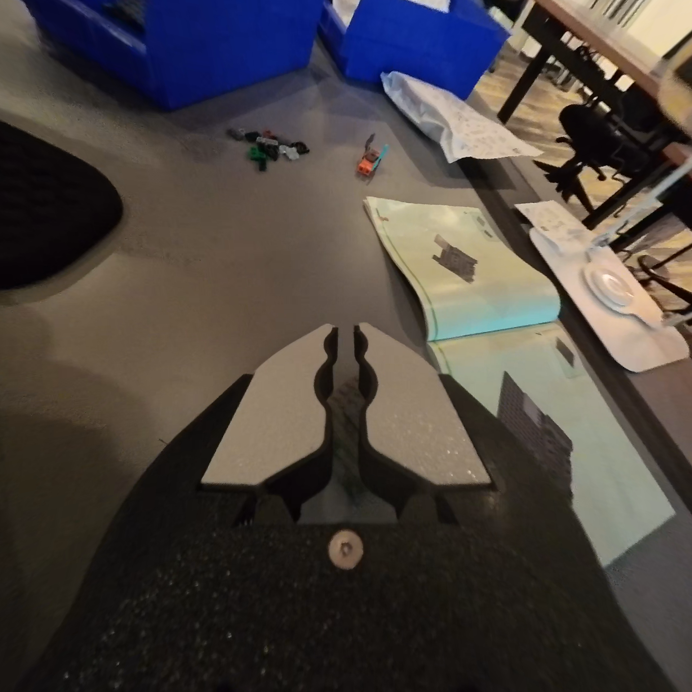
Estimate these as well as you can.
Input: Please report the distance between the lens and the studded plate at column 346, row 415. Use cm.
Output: About 21.1 centimetres.
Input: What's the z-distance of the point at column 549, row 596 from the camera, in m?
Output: About 0.044 metres from the camera.
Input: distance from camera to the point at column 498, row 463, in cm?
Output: 6.8 centimetres.
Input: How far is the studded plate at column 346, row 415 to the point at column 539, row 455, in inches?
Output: 6.6 inches or so.
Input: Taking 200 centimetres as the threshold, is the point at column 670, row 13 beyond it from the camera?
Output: yes
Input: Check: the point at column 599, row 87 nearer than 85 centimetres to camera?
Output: no
